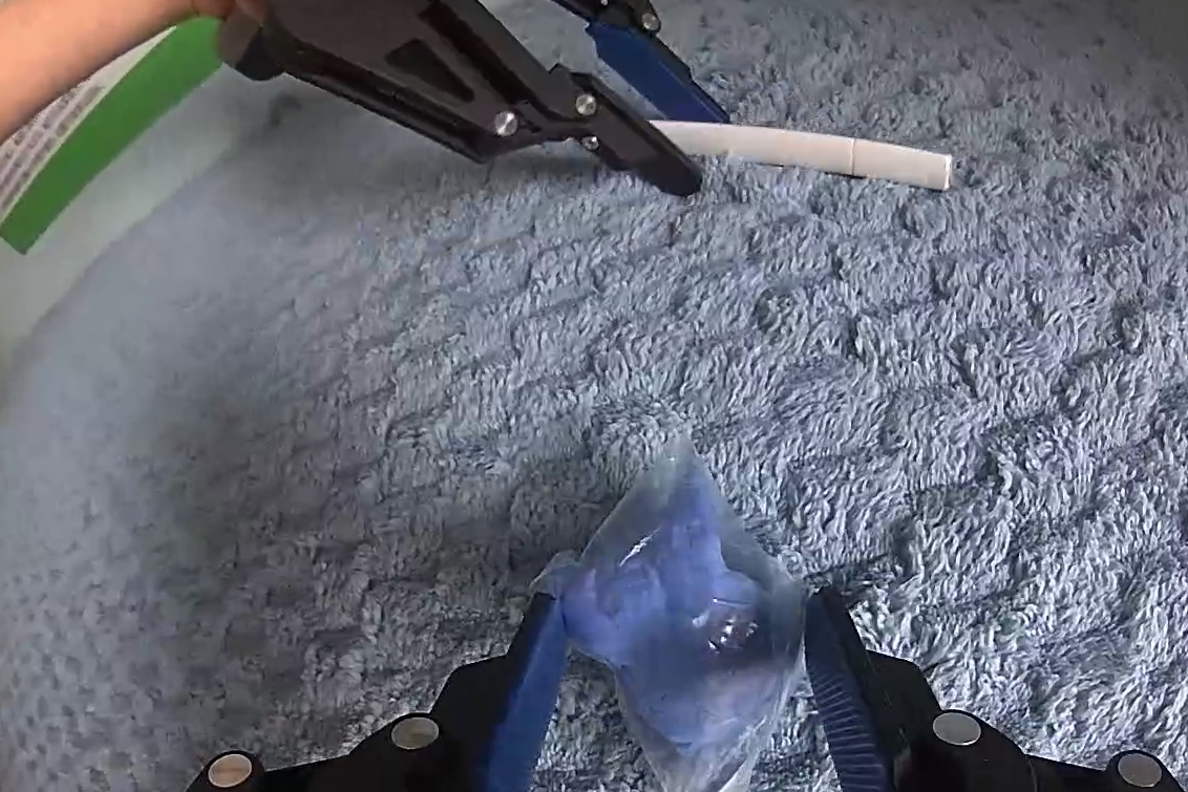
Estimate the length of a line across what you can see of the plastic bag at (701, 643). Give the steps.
Physical span ≈ 4.6 cm
Edges: (618, 692), (800, 586)
Apparent span = √((800 - 618)² + (692 - 586)²) = 211 px
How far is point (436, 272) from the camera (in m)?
0.23
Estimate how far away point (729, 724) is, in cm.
12.7
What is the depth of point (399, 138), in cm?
29.1
